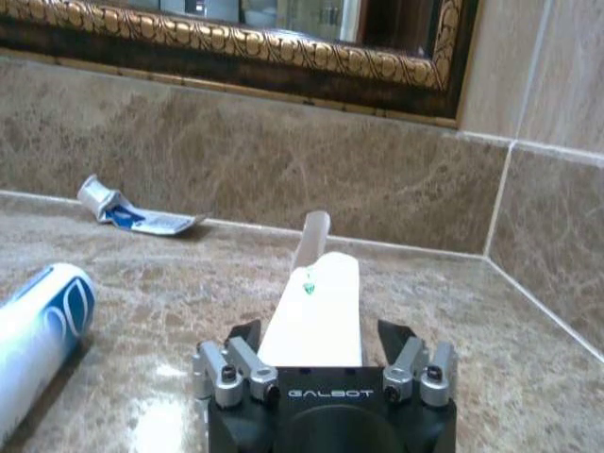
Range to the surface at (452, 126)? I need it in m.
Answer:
approximately 0.395 meters
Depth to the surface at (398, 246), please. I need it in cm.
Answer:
approximately 41.9 centimeters
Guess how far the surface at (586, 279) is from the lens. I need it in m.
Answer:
approximately 0.282 meters
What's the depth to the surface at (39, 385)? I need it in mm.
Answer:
approximately 153 millimeters
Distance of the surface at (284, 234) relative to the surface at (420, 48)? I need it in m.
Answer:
approximately 0.239 meters
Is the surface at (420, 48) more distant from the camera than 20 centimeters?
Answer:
yes
